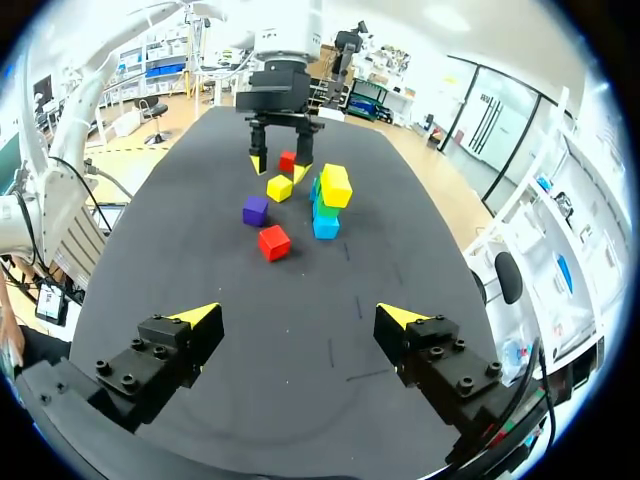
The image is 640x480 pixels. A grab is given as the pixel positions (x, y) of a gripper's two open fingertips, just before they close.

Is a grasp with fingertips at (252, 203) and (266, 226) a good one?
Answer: Yes

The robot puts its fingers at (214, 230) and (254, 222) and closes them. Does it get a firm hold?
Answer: No

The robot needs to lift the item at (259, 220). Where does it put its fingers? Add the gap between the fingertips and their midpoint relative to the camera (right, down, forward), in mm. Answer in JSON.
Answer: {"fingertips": [[239, 211], [272, 219]], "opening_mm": 53, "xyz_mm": [-77, -27, 313]}

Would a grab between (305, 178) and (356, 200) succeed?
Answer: Yes

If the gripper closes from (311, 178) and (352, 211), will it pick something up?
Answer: Yes

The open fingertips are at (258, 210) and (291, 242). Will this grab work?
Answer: No

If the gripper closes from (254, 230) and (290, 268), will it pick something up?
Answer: Yes

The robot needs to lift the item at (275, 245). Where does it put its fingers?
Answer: [[251, 234], [296, 263]]

